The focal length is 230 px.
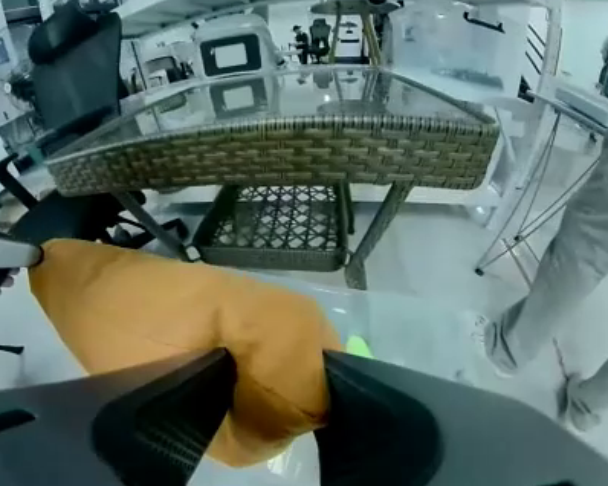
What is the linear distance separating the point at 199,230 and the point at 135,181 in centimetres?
32.5

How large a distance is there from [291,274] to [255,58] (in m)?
0.812

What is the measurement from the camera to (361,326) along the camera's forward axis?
0.546 metres

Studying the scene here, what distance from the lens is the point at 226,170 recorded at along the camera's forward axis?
8.72 inches

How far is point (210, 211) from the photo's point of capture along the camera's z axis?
0.600 m

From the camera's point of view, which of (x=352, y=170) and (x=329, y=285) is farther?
(x=329, y=285)

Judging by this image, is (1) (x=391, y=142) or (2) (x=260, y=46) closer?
(1) (x=391, y=142)

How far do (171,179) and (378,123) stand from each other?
220mm

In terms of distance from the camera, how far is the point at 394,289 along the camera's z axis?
33.13 inches

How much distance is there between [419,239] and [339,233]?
0.639 metres

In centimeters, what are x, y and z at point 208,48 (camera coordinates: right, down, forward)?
(-33.8, -75.0, 67.4)

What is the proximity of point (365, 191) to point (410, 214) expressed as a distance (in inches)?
12.62

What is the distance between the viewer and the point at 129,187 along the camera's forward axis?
238mm

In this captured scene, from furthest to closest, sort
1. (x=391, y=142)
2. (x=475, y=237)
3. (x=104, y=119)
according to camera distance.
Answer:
(x=475, y=237), (x=104, y=119), (x=391, y=142)

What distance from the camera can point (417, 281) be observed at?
86.1cm

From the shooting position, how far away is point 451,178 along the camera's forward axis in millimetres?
209

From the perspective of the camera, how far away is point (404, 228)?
1070mm

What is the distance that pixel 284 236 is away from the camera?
57.6cm

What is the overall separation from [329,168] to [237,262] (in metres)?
0.379

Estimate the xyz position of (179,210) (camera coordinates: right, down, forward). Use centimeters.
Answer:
(-67.5, -18.2, 113.7)

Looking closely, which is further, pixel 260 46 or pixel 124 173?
pixel 260 46

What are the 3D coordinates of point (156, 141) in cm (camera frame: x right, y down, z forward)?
(-15.3, -10.9, 20.1)

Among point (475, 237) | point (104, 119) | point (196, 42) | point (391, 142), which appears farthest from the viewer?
point (475, 237)
